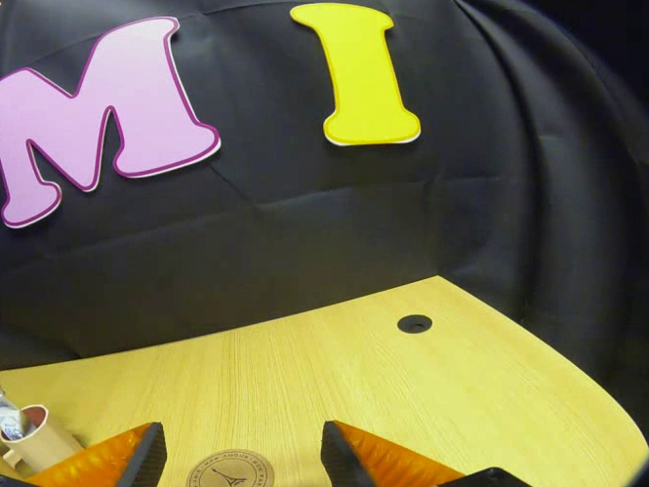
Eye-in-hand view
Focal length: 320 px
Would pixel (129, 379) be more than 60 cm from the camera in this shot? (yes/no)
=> no
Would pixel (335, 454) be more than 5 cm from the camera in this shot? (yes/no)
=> yes
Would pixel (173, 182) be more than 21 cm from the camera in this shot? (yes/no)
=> yes
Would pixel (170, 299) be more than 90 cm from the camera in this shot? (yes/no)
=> no
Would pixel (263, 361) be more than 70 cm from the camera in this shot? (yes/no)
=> no
